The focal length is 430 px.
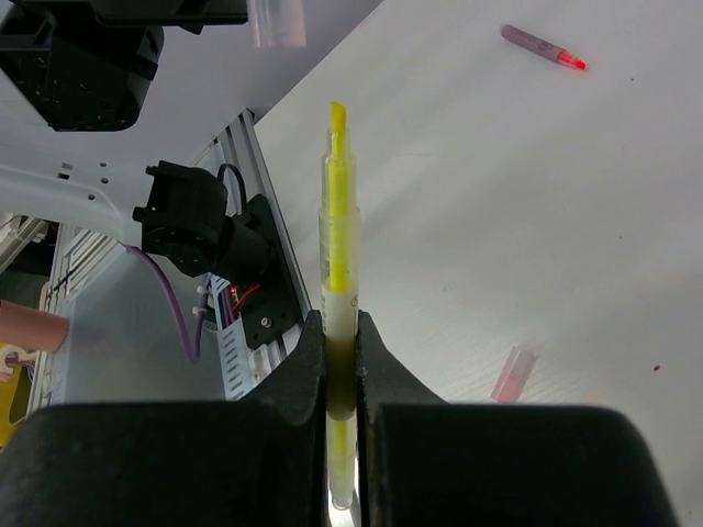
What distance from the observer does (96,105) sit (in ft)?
0.79

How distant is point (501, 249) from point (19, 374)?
1.56m

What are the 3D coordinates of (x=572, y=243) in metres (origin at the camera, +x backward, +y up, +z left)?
(-0.301, 0.015, -0.158)

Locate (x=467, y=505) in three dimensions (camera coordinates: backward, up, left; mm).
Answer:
(-30, -17, -8)

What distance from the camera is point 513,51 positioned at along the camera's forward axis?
401mm

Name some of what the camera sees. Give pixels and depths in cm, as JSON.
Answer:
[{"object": "yellow pen", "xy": [338, 258], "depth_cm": 10.4}, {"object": "pink cap", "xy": [512, 373], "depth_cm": 28.9}, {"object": "bench", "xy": [527, 198], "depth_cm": 33.5}]

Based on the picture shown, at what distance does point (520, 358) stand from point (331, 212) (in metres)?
0.24

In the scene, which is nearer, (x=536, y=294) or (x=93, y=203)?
(x=536, y=294)

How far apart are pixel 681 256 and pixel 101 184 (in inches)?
16.96

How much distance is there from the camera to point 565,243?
11.96 inches

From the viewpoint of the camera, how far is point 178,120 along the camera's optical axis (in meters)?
0.67

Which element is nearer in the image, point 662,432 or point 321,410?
point 321,410

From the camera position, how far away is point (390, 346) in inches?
14.01

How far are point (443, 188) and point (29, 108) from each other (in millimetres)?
306

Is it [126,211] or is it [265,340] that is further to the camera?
[265,340]

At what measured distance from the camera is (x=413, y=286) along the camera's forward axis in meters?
0.37

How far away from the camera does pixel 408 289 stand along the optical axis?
0.37 metres

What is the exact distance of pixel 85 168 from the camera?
0.36 m
